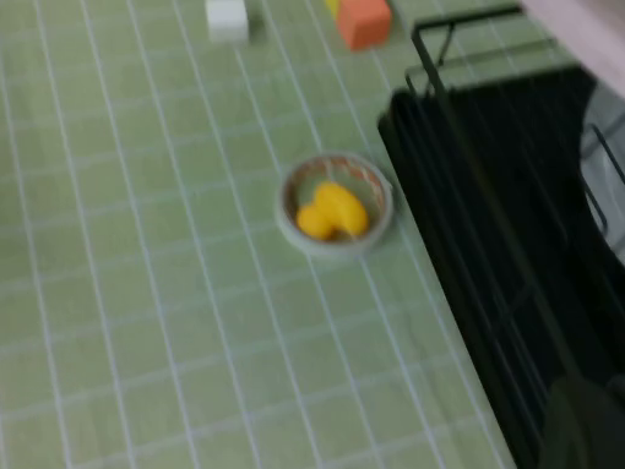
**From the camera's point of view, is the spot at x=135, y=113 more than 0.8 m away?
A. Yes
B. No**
B

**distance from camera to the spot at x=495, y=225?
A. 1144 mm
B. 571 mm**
B

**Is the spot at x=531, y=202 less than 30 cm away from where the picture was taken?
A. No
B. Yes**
A

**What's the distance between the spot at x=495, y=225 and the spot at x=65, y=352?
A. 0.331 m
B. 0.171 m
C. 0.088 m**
A

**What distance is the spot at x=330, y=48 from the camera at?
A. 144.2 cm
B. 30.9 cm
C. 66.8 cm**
C

